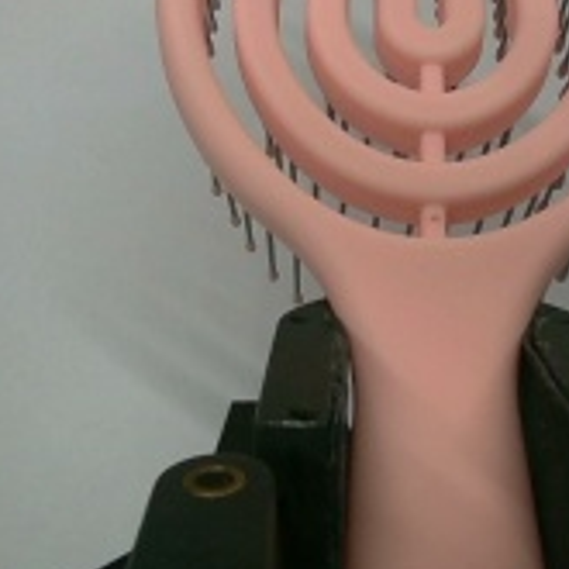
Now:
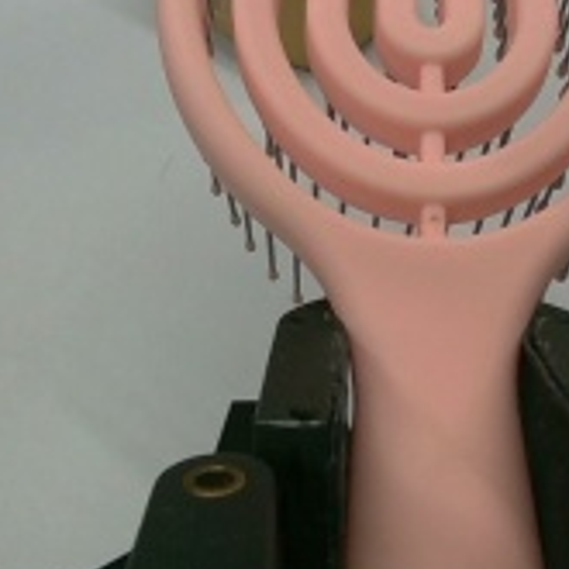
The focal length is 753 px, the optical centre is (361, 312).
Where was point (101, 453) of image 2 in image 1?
out of view
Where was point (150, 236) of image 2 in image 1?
out of view
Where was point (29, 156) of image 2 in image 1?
out of view
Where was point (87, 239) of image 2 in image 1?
out of view
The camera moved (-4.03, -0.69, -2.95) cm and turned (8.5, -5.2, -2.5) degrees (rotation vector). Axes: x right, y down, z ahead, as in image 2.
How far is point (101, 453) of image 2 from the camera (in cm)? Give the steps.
Same point in image 1: out of view, so can't triangulate
Depth: about 19.6 cm
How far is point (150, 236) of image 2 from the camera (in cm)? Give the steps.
Same point in image 1: out of view, so can't triangulate
Depth: about 23.8 cm
